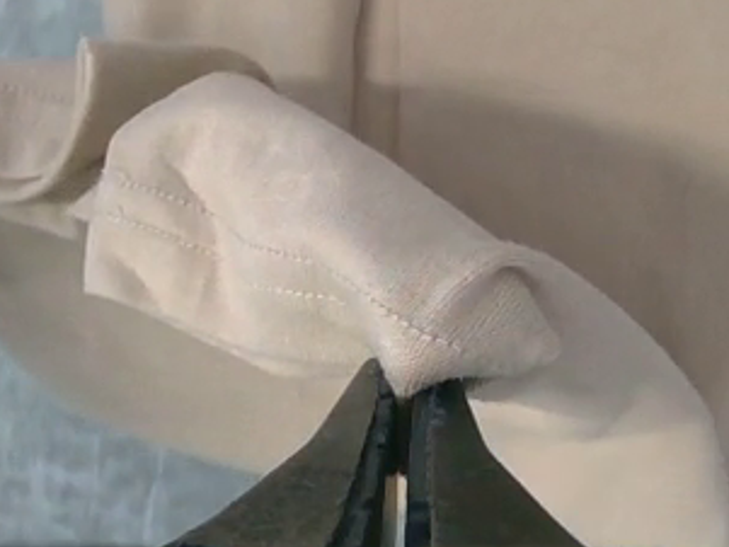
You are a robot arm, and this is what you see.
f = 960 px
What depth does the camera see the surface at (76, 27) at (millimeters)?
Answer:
about 333 mm
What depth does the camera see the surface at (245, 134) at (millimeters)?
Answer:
about 169 mm
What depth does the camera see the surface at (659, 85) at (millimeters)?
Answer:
about 228 mm
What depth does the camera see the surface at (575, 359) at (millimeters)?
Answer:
about 166 mm
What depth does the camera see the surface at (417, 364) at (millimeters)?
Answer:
about 131 mm
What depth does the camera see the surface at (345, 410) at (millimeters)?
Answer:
about 119 mm
